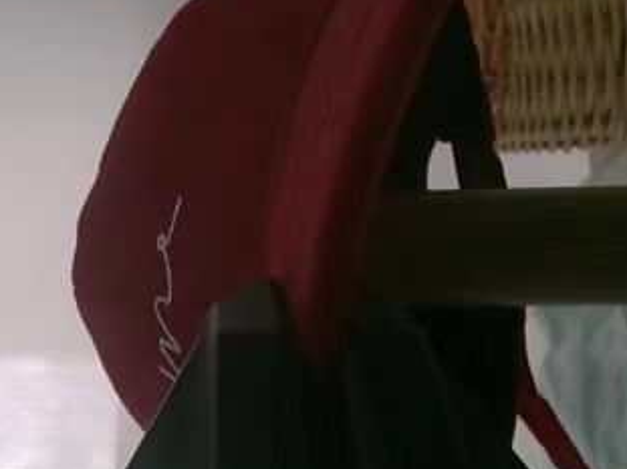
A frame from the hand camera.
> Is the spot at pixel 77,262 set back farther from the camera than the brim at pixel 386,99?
Yep
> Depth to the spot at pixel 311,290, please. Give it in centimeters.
8.2 centimeters.
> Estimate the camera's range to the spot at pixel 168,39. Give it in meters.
Roughly 0.204 meters from the viewpoint.
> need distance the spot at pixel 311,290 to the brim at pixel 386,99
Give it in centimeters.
2.2 centimeters
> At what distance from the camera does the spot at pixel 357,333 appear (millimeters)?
Estimated at 79 millimeters.
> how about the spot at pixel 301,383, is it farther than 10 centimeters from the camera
Nope
